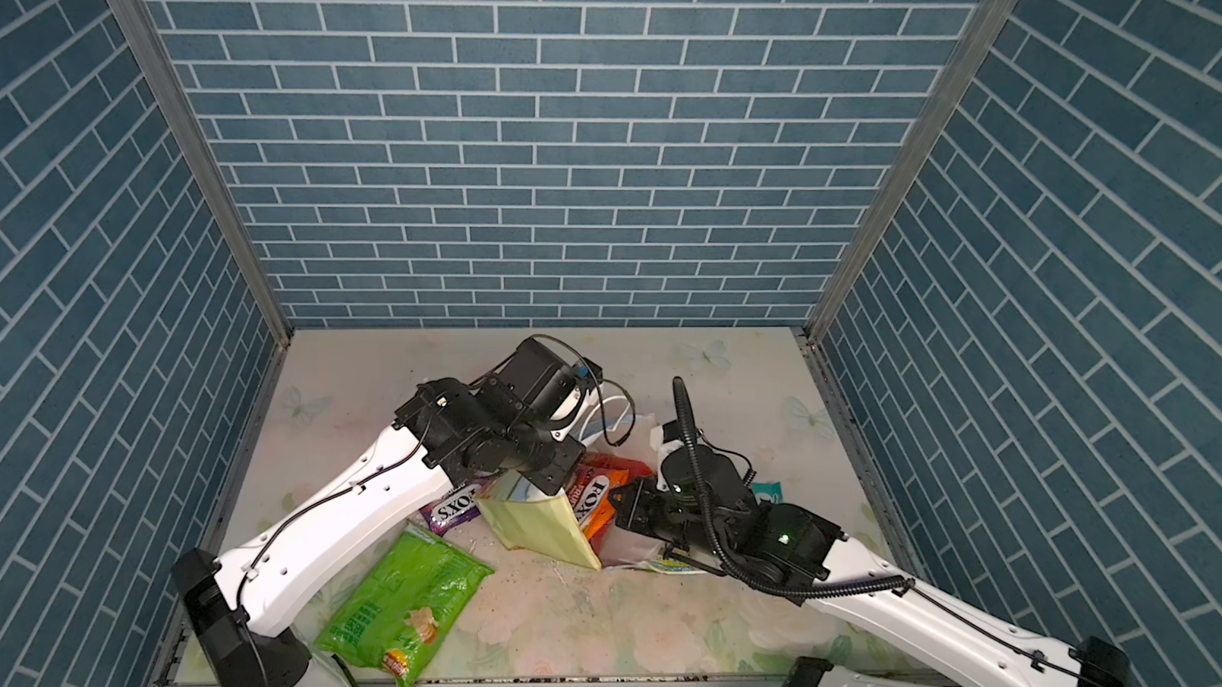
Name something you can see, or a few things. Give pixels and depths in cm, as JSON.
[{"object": "bright green snack packet", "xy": [394, 619], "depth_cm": 80.4}]
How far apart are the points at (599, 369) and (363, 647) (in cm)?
52.3
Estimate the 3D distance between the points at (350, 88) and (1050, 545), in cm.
116.5
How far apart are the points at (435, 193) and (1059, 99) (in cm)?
89.3
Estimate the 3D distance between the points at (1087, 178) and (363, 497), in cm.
89.3
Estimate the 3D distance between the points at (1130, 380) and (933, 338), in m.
0.31
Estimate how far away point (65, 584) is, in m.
0.68
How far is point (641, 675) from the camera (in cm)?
82.0
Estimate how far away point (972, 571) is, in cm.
84.3
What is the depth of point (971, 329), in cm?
83.8
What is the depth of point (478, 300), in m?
1.22
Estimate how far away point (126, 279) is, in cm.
78.7
